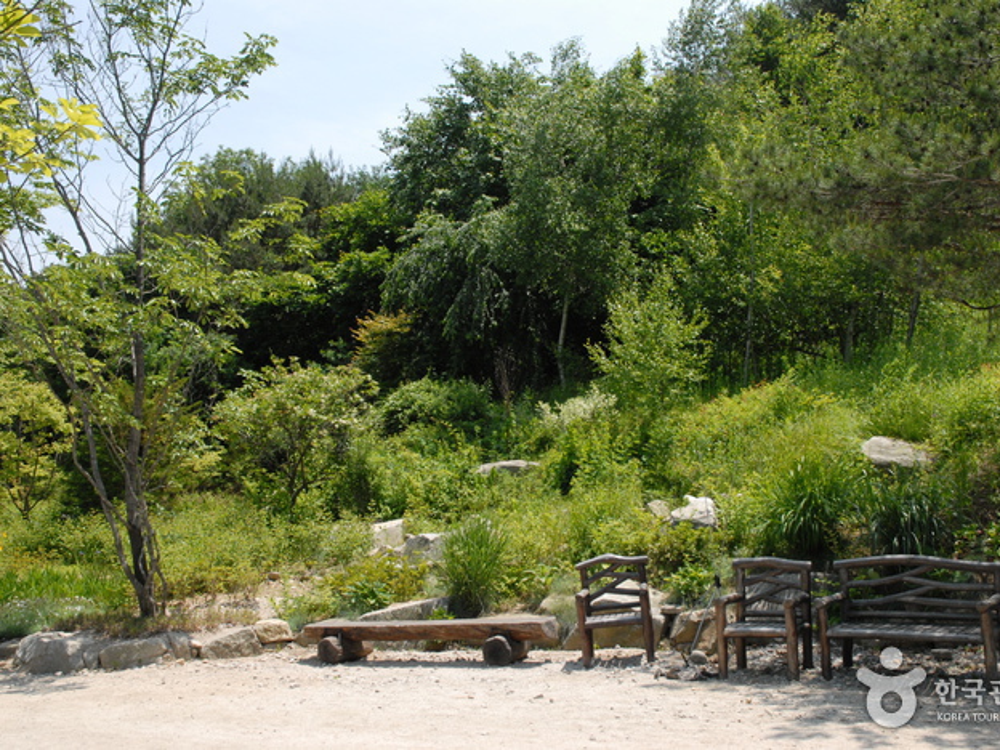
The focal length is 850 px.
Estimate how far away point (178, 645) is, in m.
7.445
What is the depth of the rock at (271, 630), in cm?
778.1
